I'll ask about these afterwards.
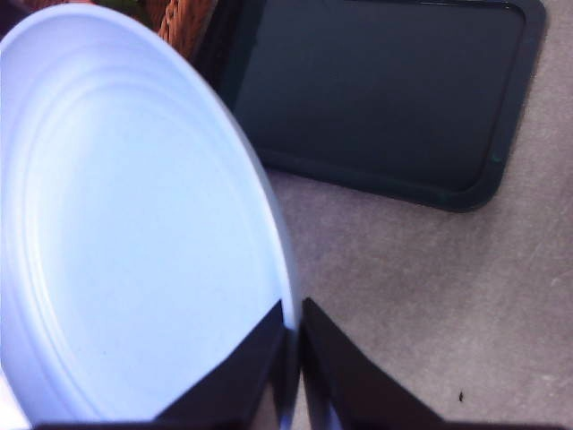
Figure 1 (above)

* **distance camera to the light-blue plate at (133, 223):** 16 cm.
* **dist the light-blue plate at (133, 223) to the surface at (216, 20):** 29 cm.
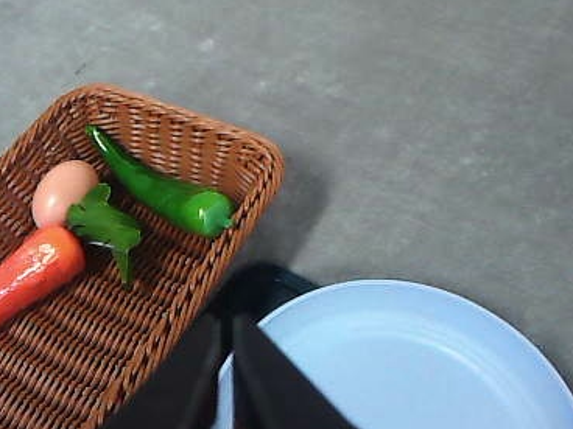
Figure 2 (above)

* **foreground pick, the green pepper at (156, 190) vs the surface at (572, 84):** The green pepper at (156, 190).
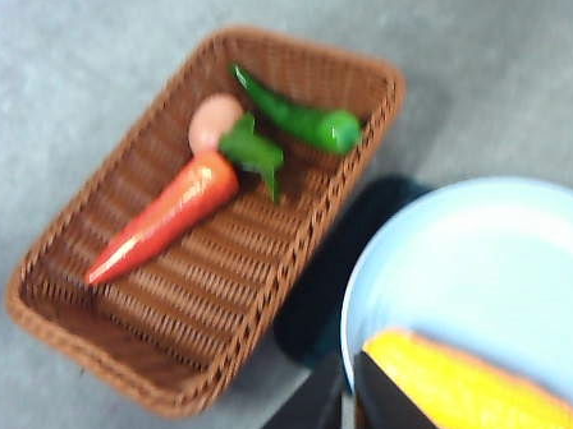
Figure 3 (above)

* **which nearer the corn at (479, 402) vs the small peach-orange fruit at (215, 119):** The corn.
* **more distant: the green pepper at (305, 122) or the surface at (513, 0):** The surface at (513, 0).
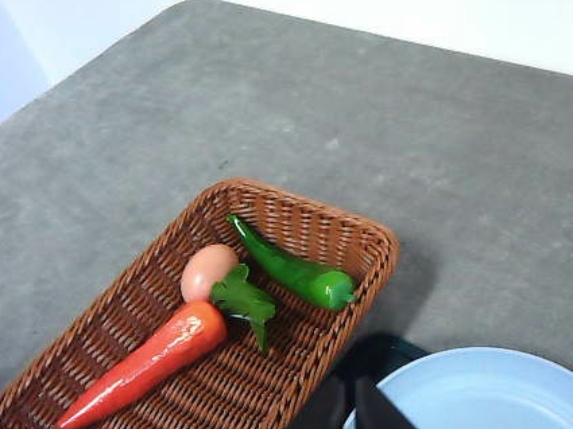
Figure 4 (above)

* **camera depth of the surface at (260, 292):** 47 cm.
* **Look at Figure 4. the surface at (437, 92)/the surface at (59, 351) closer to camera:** The surface at (59, 351).
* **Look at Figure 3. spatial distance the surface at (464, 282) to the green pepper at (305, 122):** 17 cm.
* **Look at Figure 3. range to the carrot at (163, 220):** 45 cm.
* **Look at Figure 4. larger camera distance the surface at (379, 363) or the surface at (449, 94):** The surface at (449, 94).
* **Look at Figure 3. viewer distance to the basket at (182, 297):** 44 cm.
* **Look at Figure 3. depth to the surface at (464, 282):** 39 cm.
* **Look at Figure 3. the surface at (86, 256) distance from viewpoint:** 46 cm.
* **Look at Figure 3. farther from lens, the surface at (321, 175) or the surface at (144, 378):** The surface at (321, 175).
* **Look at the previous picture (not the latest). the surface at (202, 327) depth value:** 43 cm.
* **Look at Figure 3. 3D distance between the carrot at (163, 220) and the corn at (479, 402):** 26 cm.
